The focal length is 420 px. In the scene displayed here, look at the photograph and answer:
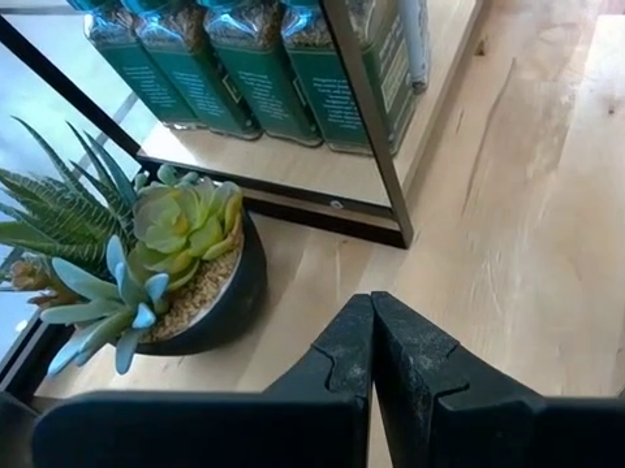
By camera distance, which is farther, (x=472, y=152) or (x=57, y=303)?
(x=472, y=152)

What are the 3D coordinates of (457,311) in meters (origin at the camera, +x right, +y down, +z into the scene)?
(0.079, 0.042, 0.225)

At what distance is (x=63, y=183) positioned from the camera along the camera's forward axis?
0.752 ft

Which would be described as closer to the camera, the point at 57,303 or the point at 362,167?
the point at 57,303

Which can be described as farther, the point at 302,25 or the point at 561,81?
the point at 561,81

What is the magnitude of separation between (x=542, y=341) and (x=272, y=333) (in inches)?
5.79

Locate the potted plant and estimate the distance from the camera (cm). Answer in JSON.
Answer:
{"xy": [155, 260], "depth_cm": 20.8}

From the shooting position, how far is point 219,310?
20.9 centimetres

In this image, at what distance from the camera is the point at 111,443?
1.40 inches

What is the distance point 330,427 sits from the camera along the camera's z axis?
3.4 cm

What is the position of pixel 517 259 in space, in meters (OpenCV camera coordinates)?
(0.113, 0.014, 0.227)

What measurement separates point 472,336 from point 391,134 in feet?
0.370

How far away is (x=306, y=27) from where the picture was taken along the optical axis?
0.567ft

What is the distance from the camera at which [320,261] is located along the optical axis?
0.268 meters

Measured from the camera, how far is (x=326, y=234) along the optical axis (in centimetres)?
27.7

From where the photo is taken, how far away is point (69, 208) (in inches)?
8.15

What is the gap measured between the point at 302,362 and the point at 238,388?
195 millimetres
